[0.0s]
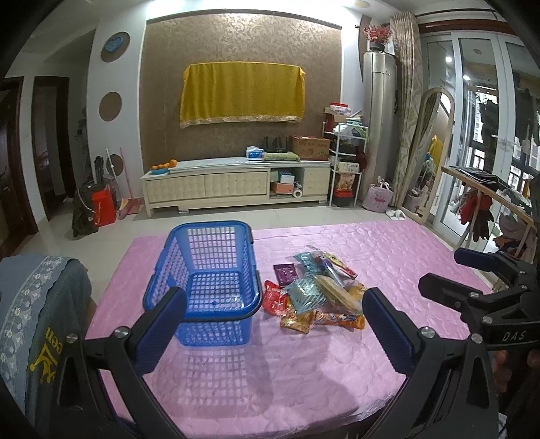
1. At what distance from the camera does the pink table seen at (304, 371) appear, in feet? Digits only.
0.9
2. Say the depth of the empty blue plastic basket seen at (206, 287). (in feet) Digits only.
1.5
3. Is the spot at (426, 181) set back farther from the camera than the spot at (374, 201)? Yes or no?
Yes
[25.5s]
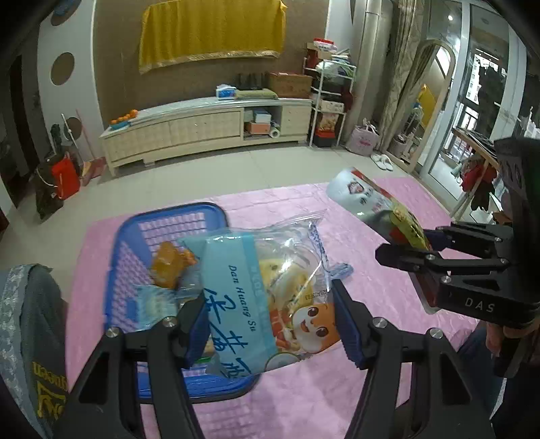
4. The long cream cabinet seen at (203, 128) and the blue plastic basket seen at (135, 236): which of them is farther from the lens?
long cream cabinet
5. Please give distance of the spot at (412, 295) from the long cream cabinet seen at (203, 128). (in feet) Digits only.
5.1
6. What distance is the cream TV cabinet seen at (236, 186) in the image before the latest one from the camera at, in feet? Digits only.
5.7
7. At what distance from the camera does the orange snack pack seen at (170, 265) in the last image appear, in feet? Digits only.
1.0
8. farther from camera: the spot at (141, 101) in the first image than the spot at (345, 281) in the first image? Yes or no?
Yes
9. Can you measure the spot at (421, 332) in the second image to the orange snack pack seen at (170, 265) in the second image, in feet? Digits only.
1.5
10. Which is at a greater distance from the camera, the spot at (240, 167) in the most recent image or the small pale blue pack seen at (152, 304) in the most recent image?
spot at (240, 167) in the most recent image
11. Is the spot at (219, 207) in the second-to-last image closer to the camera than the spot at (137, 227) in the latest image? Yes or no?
No
